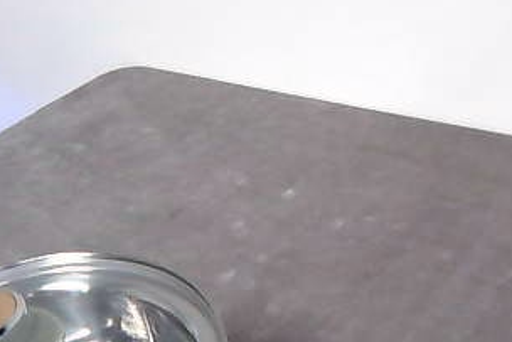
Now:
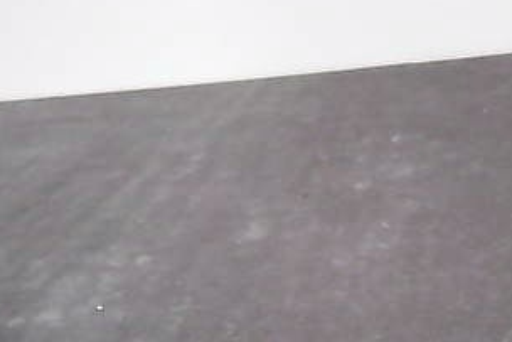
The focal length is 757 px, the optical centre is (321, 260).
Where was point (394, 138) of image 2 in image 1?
out of view
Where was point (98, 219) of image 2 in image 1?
[430, 316]
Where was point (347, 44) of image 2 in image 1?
out of view
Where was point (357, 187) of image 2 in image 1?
out of view
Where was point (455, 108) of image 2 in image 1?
out of view
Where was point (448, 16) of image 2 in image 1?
out of view
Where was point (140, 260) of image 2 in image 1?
out of view
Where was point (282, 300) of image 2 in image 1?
out of view
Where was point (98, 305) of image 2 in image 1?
out of view
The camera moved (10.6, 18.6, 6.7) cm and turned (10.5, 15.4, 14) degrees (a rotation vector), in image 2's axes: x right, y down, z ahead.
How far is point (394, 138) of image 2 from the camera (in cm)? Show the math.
In image 1: out of view, so can't triangulate
Depth ≈ 58.9 cm
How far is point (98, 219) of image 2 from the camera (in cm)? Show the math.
In image 1: (430, 316)
Lens distortion: small
Without the rotation = (430, 316) rotated by (-10.5, -15.4, -14) degrees = (255, 454)
Shift in y = 454 - 219 = 235 px
Pixels from centre = 454 - 260 = 194 px
Depth = (focal length * move down - pixels from centre * move ahead) / shift = (757 * 18.6 - 194 * 6.7) / 235 = (14080.2 - 1299.8) / 235 = 12780.4 / 235 = 54.4 cm
